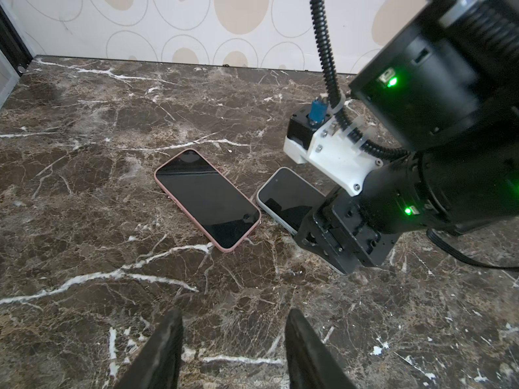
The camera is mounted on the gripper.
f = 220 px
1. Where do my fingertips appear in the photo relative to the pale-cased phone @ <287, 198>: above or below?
below
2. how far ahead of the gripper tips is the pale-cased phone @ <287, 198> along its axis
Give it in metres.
0.216 m
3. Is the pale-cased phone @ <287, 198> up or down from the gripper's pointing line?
down
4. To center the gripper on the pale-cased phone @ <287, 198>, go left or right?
right
